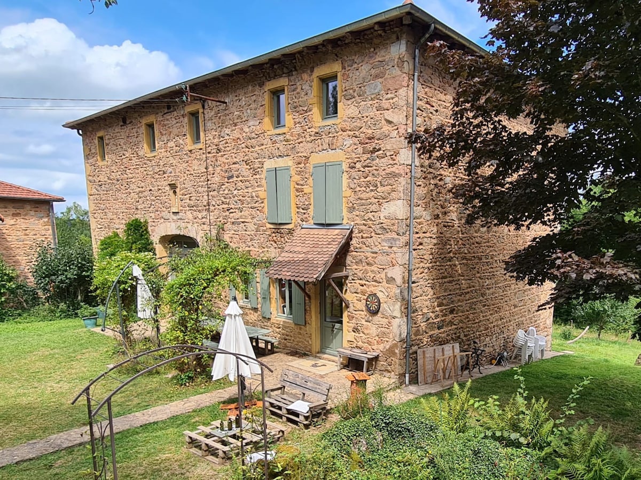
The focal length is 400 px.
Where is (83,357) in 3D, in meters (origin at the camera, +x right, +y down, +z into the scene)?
(-5.93, 2.93, 9.95)

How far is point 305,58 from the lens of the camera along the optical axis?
8.75 meters

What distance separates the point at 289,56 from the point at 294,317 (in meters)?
6.04

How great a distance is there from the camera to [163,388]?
7.89 metres

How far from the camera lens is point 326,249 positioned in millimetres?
8336

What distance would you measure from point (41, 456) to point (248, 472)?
124 inches

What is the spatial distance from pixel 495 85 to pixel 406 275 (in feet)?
12.1

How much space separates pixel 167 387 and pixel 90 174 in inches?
489

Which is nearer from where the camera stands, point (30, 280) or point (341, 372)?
point (341, 372)

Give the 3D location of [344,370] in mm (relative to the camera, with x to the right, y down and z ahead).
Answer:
(519, 2800, 8508)

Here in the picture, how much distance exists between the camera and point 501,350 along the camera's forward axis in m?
10.5

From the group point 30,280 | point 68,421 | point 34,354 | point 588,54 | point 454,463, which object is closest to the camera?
point 454,463

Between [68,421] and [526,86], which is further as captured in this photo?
[68,421]

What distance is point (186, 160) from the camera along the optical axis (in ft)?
39.9

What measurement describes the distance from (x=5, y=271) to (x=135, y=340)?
8.50 metres

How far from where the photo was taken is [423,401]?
5.80 metres

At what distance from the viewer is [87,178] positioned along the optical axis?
16.9 m

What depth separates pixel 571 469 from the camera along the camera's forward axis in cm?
422

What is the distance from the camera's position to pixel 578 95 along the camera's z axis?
5.36 metres

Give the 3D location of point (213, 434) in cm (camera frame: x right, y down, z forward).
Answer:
(-149, 270, 553)

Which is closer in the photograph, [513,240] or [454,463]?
[454,463]

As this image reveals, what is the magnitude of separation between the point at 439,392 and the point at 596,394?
315 centimetres

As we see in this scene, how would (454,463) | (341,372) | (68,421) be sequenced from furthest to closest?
1. (341,372)
2. (68,421)
3. (454,463)
